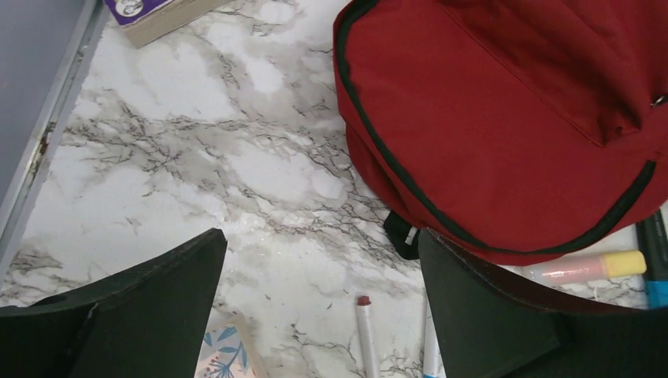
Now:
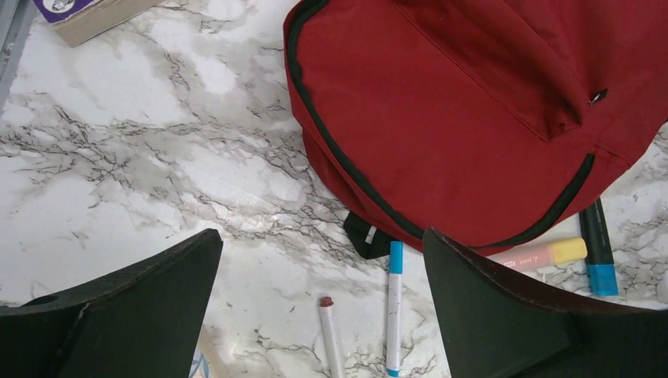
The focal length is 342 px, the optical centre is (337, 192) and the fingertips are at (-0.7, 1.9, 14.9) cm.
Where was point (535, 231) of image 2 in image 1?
[587, 240]
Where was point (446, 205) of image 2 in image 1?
[492, 207]
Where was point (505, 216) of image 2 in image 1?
[554, 222]
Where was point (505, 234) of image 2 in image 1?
[554, 241]
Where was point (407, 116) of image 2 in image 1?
[454, 115]
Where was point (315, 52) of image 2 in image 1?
[363, 50]
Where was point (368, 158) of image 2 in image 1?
[413, 155]
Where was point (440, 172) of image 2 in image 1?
[487, 173]
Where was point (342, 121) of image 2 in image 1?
[387, 118]
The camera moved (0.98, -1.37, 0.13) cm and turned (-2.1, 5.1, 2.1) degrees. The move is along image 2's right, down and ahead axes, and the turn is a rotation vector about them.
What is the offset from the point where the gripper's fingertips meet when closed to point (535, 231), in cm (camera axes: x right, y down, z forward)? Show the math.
Same point in image 1: (587, 240)
Lens distortion: small, but the shift is too small to rely on once the turn is undone
Estimated depth: about 30.9 cm
Right of the camera: about 18.1 cm
Down from the camera: about 3.6 cm
From the fingertips = (right, down, depth) - fingertips = (18.1, 3.6, 30.9) - (-0.7, 1.9, 14.9) = (18.8, 1.7, 16.0) cm
Between the fingers? no
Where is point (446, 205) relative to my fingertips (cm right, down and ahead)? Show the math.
Same point in image 1: (492, 207)
Lens distortion: small
With the camera's turn undone = (492, 207) rotated by (2.1, -5.1, -2.1) degrees = (457, 189)
Parallax in y = 189 - 205 = -16 px
Pixels from centre = 189 - 192 = -3 px
Depth = (focal length * move down - pixels from centre * move ahead) / parallax = (342 * (-1.37) - (-3) * 0.13) / (-16) = (-468.54 - (-0.39)) / (-16) = -468.15 / (-16) = 29.3 cm
Right of the camera = (x - centre x) * depth / focal length = (446 - 337) * 29.3 / 342 = 9.3 cm
Down from the camera = (y - centre y) * depth / focal length = (205 - 192) * 29.3 / 342 = 1.1 cm
From the fingertips = (right, down, depth) - fingertips = (9.3, 1.1, 29.3) - (-0.7, 1.9, 14.9) = (10.0, -0.8, 14.4) cm
Between the fingers? no
